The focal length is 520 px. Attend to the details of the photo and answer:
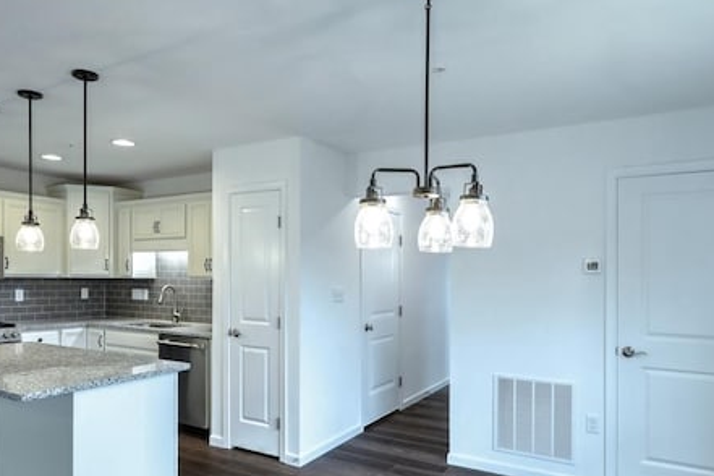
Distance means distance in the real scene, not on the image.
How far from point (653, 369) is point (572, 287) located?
2.28 ft

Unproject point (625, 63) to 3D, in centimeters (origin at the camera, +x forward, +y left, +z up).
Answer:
(259, -127, 82)

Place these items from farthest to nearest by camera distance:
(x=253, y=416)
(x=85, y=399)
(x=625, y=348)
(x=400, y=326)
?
(x=400, y=326)
(x=253, y=416)
(x=625, y=348)
(x=85, y=399)

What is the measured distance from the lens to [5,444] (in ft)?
8.35

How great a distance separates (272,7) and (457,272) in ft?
8.06

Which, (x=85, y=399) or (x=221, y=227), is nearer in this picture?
(x=85, y=399)

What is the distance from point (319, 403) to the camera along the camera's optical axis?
13.0 ft

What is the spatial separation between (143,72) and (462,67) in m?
1.56

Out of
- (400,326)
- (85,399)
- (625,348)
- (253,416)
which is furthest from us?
(400,326)

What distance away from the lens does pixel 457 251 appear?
3.93m

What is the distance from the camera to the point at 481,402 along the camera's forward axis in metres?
3.77

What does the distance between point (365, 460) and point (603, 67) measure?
9.81ft

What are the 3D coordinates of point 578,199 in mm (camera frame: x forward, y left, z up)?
(3552, -1477, 245)

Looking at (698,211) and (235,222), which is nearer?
(698,211)

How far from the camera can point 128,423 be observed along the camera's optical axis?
2.55 metres

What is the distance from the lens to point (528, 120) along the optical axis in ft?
11.4

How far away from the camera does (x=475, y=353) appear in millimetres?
3818

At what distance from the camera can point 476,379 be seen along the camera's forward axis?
12.5 ft

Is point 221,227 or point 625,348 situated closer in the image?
point 625,348

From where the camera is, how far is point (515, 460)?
11.8ft

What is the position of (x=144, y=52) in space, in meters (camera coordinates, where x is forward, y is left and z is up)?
(2.39, 0.96, 0.83)

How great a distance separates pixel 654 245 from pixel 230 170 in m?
3.05

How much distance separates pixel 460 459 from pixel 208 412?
6.87 feet
